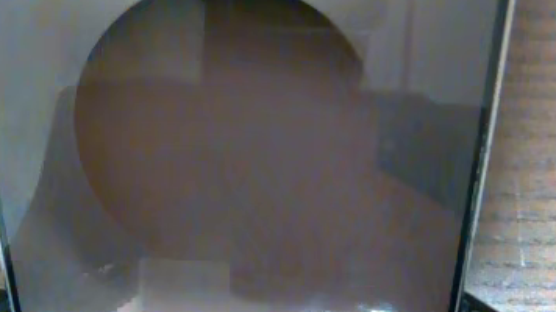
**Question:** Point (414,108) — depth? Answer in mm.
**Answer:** 84 mm

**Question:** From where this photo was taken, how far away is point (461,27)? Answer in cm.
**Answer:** 8.0 cm

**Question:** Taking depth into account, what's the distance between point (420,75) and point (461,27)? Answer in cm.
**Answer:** 0.9 cm

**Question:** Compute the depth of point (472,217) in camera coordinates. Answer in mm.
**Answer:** 92 mm

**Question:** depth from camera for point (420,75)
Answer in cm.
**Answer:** 8.2 cm

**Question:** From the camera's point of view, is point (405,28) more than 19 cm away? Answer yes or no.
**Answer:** no

